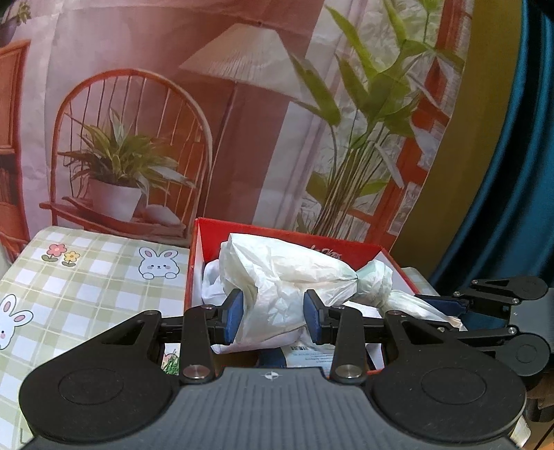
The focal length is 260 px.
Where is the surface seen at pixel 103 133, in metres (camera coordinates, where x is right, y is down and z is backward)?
(-0.353, -0.211, -0.429)

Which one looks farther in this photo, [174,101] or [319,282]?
[174,101]

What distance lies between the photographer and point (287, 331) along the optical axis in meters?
0.144

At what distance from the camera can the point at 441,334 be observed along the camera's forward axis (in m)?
0.071

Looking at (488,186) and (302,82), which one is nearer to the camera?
(302,82)

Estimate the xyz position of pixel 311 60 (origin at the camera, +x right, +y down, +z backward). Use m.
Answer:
(0.074, -0.330, -0.407)

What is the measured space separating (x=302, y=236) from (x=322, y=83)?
1.008 feet

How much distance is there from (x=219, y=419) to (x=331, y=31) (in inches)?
21.92

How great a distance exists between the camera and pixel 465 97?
46.2 cm

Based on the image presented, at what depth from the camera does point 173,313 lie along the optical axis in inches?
13.22

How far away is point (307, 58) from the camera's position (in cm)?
40.6

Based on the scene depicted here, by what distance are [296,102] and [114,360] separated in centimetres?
49.8

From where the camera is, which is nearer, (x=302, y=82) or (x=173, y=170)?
(x=302, y=82)

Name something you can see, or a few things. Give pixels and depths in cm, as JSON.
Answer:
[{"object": "checked tabletop", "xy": [87, 270], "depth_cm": 33.7}]

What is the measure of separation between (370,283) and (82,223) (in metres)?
0.649

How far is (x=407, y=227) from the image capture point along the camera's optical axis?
0.645 m

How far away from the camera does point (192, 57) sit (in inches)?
15.12

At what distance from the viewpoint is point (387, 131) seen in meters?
0.494
